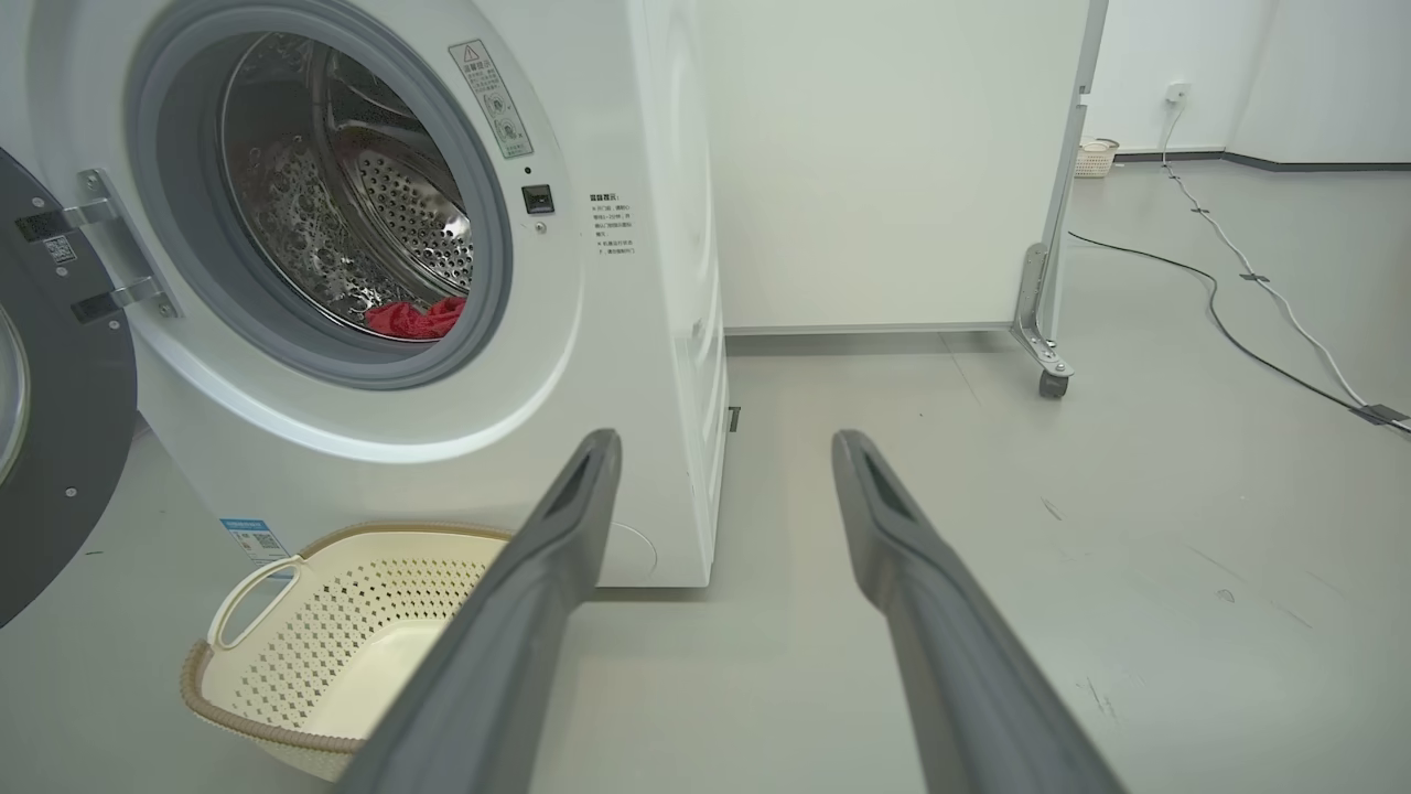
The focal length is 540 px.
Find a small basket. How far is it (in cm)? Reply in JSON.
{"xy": [295, 685], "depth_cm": 51.5}
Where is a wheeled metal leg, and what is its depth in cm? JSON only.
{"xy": [1055, 376], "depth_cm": 87.7}
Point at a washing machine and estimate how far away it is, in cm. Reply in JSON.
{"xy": [359, 196], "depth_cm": 73.5}
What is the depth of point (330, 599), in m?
0.557
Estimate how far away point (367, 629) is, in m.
0.591
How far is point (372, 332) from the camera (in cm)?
55.6
